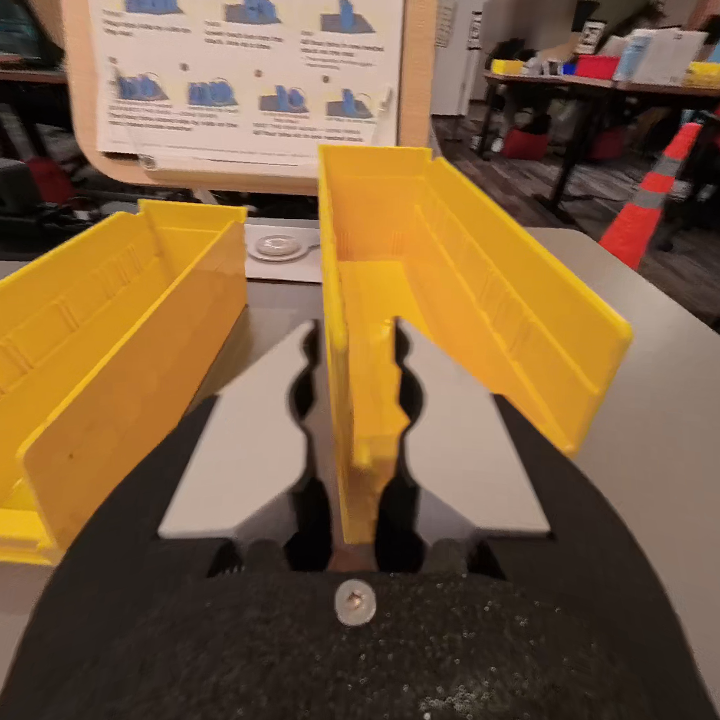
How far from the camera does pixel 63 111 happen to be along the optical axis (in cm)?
211.9

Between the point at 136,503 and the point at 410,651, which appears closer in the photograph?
the point at 410,651

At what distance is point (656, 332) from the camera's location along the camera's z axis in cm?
39.7

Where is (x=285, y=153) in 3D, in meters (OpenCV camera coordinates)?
(-0.073, -0.203, 0.342)

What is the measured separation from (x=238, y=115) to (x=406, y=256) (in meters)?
0.211

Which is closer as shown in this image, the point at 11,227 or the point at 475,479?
the point at 475,479

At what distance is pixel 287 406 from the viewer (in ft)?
0.295

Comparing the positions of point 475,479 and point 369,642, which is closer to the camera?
point 369,642

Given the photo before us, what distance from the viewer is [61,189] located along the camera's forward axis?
204.1cm

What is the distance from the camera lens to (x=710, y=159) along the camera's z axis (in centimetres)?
190.8

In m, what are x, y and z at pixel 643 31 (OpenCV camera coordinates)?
(1.497, -1.743, 1.840)

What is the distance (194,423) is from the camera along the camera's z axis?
0.278 ft

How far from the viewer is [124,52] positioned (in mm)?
320

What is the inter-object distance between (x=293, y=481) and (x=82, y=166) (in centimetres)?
338.3

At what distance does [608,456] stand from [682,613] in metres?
0.101

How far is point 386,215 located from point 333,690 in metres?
0.360

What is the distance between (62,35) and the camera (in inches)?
75.46
